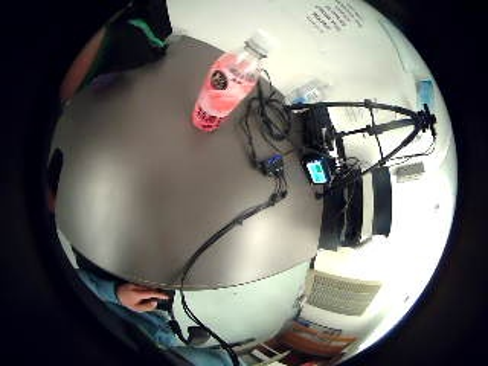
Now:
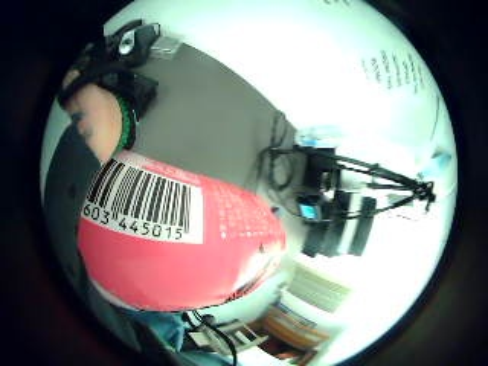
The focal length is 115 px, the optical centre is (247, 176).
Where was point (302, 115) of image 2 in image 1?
[284, 78]
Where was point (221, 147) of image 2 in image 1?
hidden
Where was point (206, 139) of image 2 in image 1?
[197, 81]
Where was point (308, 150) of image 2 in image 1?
[300, 105]
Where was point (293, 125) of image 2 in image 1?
[280, 92]
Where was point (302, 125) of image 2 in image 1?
[287, 90]
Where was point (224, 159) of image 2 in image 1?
hidden
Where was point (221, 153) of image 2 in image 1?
hidden
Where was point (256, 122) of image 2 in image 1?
hidden
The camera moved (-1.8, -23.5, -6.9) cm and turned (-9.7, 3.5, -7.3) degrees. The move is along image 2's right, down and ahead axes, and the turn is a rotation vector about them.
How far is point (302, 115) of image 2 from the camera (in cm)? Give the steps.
In image 1: (284, 78)
Lens distortion: too large to triangulate
Depth by eye ~ 40.4 cm
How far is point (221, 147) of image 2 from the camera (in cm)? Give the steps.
In image 1: hidden, so can't triangulate
Depth by eye ~ 28.6 cm
